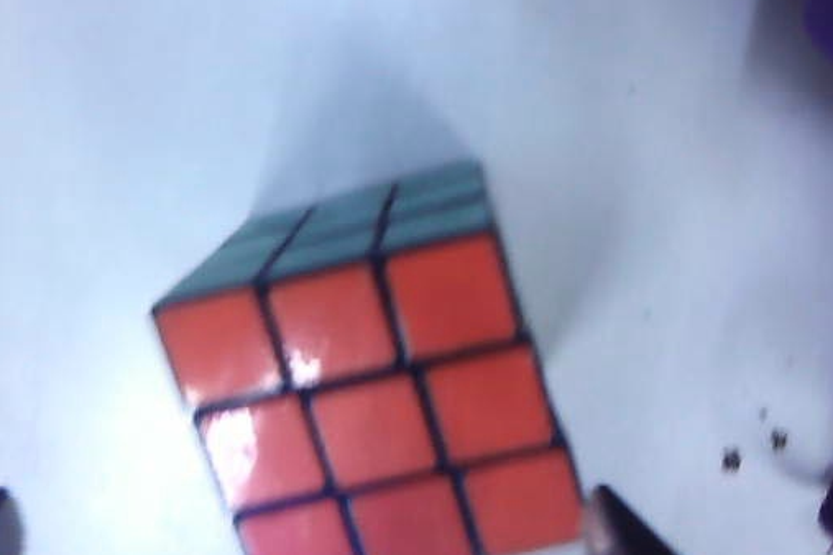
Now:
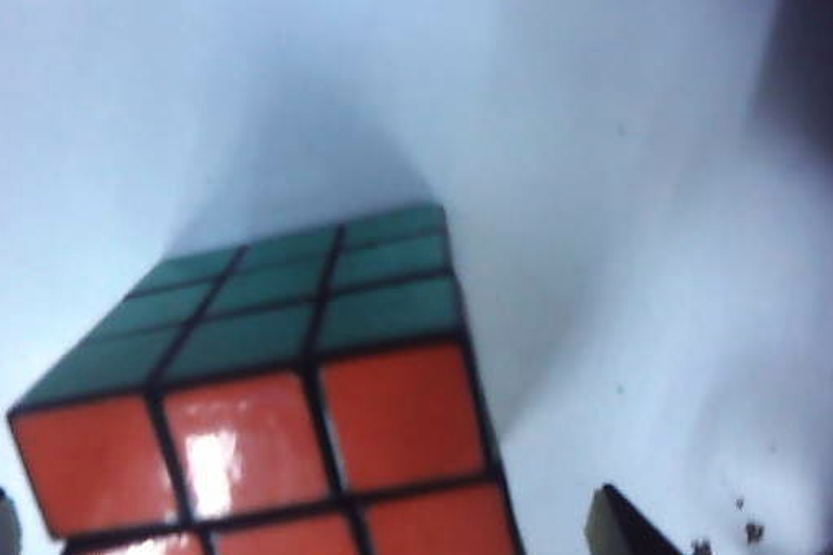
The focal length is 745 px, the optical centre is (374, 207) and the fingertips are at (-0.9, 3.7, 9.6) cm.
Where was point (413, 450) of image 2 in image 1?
[460, 322]
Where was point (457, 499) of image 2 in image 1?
[497, 361]
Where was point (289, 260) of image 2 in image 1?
[354, 207]
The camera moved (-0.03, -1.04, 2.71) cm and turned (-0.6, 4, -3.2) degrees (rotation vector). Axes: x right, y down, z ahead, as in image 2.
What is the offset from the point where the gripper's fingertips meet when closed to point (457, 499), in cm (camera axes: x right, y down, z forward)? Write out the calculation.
Same point in image 1: (497, 361)
Lens distortion: small
With the camera's turn undone = (497, 361) rotated by (0.6, -4, 3.2) degrees = (435, 357)
Shift in y = 357 − 499 = -142 px
Pixels from centre = 357 − 207 = 150 px
Depth = (focal length × move down − pixels from centre × move ahead) / shift = (745 × (-1.04) − 150 × 2.71) / (-142) = (-774.8 − 406.5) / (-142) = -1181.3 / (-142) = 8.3 cm
Right of the camera = (x − centre x) × depth / focal length = (457 − 374) × 8.3 / 745 = 0.9 cm
Down from the camera = (y − centre y) × depth / focal length = (499 − 207) × 8.3 / 745 = 3.3 cm
Offset = (right, down, depth) − fingertips = (0.9, 3.3, 8.3) − (-0.9, 3.7, 9.6) = (1.8, -0.4, -1.3) cm
If I closed now, would that point be between the fingertips? maybe
